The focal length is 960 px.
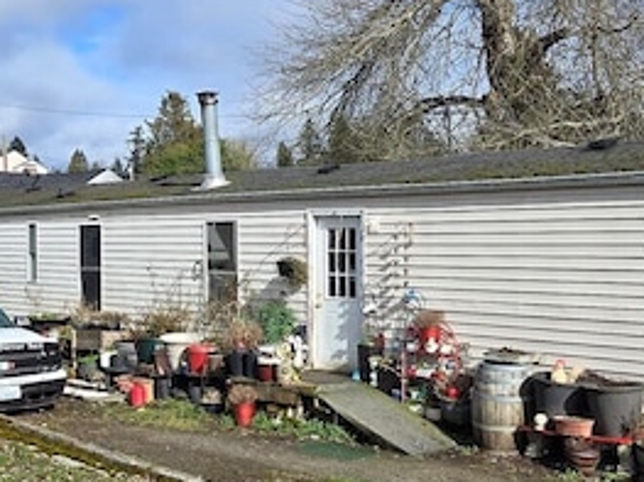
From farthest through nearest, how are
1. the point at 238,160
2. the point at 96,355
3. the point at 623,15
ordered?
the point at 238,160, the point at 623,15, the point at 96,355

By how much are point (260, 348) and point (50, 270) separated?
24.8 ft

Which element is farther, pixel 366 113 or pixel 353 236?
pixel 366 113

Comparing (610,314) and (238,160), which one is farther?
(238,160)

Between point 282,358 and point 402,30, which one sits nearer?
point 282,358

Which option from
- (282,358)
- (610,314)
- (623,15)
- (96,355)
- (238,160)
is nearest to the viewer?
(610,314)

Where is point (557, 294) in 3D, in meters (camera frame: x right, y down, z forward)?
(2.62, 0.60, 10.44)

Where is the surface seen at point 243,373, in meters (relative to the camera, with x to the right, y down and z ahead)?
(-0.95, 1.66, 12.06)

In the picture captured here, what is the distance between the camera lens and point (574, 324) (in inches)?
405

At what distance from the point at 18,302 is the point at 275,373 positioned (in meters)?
9.08

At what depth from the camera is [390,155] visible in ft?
72.5

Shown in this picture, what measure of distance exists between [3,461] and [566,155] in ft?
23.7

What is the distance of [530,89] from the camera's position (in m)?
21.3

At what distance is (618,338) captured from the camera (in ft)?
32.3

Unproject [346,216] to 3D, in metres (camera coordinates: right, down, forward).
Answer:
(0.35, -0.32, 12.90)

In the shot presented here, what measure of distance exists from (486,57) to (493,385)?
44.7 feet

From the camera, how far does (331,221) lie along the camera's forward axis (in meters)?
13.1

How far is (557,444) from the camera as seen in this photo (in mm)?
9663

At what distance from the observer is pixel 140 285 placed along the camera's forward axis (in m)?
16.2

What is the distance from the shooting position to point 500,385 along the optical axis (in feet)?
32.9

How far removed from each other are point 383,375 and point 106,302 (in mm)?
6765

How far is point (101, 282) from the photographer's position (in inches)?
676

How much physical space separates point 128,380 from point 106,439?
299cm
